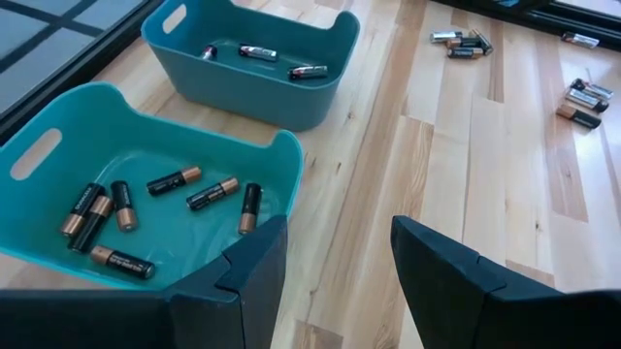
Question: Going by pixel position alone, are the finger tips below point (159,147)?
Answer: yes

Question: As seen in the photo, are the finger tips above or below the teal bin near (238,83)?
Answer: below

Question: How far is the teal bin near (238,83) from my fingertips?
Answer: roughly 24.0 cm

